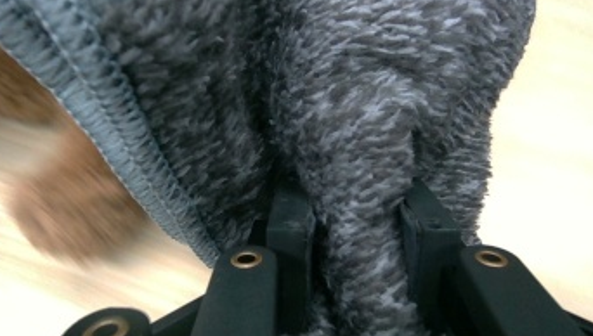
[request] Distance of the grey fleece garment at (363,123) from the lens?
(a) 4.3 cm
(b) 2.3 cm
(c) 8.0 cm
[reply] (c)
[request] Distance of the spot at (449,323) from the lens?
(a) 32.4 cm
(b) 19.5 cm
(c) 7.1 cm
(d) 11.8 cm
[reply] (c)
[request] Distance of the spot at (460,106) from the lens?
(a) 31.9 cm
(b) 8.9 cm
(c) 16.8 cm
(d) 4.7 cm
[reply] (b)
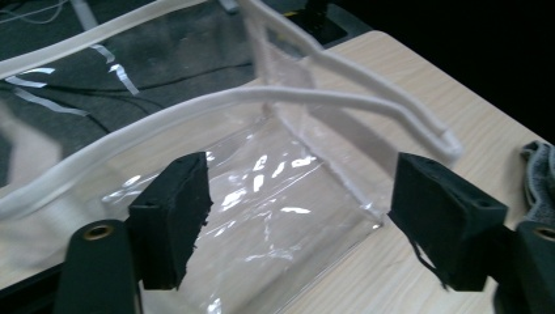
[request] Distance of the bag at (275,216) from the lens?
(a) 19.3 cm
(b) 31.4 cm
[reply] (b)
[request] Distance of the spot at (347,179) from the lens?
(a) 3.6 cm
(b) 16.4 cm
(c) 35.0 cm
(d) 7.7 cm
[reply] (c)
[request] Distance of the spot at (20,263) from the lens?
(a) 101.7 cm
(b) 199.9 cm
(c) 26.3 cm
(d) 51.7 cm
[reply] (c)
